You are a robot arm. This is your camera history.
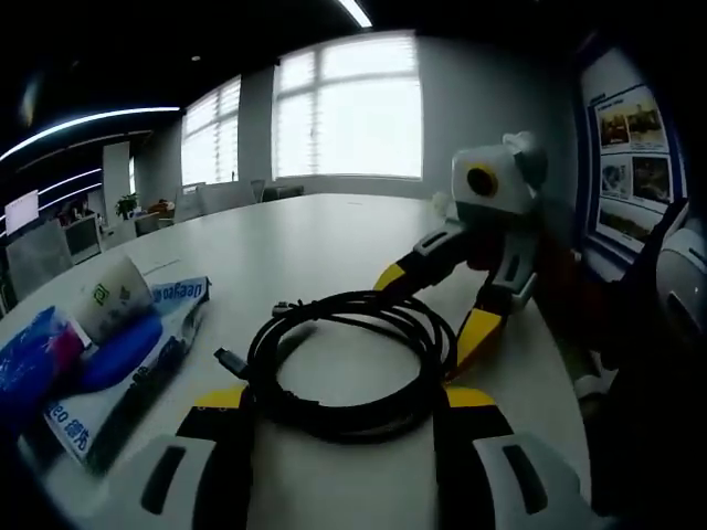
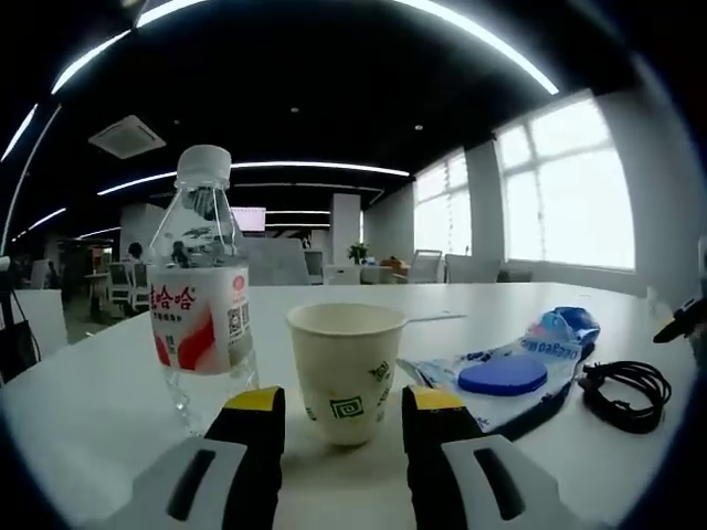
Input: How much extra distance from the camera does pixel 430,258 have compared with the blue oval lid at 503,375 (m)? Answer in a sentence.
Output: The gap is 2.45 m.
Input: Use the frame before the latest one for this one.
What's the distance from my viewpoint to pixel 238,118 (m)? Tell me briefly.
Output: About 2.45 m.
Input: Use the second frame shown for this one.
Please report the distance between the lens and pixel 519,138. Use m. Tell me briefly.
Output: Somewhere near 1.82 m.
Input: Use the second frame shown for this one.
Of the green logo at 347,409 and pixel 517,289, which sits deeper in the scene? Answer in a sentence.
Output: I think pixel 517,289.
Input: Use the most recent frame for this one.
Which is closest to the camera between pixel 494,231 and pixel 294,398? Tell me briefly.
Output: Should be pixel 294,398.
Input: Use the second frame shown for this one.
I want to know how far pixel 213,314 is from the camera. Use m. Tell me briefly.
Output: Depth: 0.09 m.
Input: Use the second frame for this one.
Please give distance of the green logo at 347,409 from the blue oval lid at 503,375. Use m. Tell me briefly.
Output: Close to 0.15 m.
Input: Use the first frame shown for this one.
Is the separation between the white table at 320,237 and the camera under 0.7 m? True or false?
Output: true
